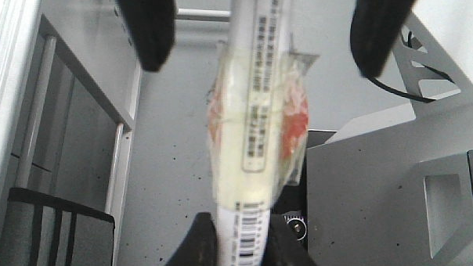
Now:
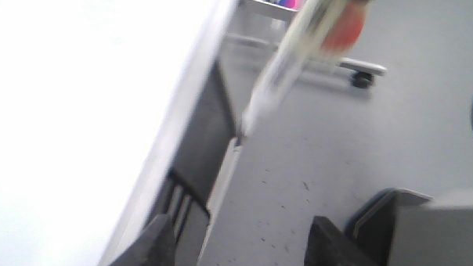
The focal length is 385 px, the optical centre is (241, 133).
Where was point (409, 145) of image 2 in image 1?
[305, 85]
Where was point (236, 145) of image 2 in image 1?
[125, 131]
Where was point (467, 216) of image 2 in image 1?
[367, 143]
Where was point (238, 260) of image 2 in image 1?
[166, 245]
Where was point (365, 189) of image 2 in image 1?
hidden
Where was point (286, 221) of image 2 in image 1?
[206, 192]
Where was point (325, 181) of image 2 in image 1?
hidden
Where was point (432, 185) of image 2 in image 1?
[333, 118]
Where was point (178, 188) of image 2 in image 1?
[51, 205]
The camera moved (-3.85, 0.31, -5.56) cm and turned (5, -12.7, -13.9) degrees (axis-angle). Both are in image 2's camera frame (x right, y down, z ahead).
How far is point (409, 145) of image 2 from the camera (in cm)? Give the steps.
Same point in image 1: (305, 85)
Lens distortion: small
Corrected for the turn = (305, 85) rotated by (-5, 12.7, 13.9) degrees = (403, 145)
Parallax in x = 403 − 409 = -6 px, too small to triangulate
Depth ≈ 116.2 cm
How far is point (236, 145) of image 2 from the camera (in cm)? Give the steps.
Same point in image 1: (125, 131)
Lens distortion: small
Corrected for the turn = (125, 131) rotated by (-5, 12.7, 13.9) degrees = (213, 147)
Parallax in x = 213 − 236 = -23 px
Pixels from centre = 213 − 241 = -28 px
Depth = (focal length × move right − pixels from centre × move ahead) ÷ parallax = (385 × (-3.85) − (-28) × (-5.56)) ÷ (-23) = (-1482.25 − 155.68) ÷ (-23) = -1637.93 ÷ (-23) = 71.2 cm
